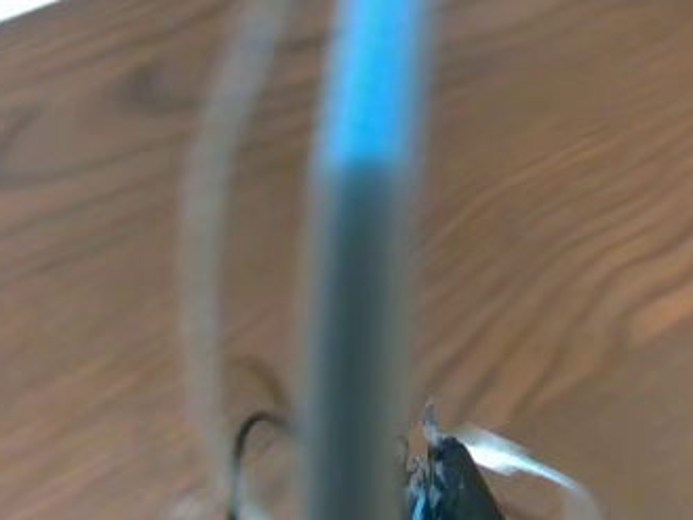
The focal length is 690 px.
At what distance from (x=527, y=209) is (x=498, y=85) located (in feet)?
0.279

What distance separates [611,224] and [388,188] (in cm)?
13.8

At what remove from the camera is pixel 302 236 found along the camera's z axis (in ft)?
1.297

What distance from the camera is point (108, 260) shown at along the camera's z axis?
38.8 cm

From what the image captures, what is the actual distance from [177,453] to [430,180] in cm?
20.7

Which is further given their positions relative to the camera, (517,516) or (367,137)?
(367,137)

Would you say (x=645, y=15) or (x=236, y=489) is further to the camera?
(x=645, y=15)

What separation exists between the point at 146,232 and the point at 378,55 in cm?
17.8

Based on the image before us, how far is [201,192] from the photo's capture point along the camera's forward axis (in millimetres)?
401

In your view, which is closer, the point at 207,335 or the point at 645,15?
the point at 207,335

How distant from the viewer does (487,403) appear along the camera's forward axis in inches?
14.67

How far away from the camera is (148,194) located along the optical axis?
39.9 cm

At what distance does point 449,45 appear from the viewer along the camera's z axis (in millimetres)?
435

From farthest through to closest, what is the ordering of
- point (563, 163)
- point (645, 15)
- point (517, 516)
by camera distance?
point (645, 15)
point (563, 163)
point (517, 516)

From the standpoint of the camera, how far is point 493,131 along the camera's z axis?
41.9 cm

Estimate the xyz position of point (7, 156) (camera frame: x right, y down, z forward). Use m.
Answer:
(-0.191, -0.059, 0.403)

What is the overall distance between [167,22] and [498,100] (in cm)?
21.1

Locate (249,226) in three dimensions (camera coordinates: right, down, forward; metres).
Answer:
(-0.054, -0.019, 0.396)

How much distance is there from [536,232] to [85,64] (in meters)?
0.288

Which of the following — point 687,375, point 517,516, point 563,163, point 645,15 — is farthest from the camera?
point 645,15

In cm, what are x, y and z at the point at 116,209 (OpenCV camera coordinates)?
(-12.8, -2.9, 39.6)

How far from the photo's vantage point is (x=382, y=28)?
0.436m

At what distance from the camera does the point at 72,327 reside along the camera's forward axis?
14.85 inches
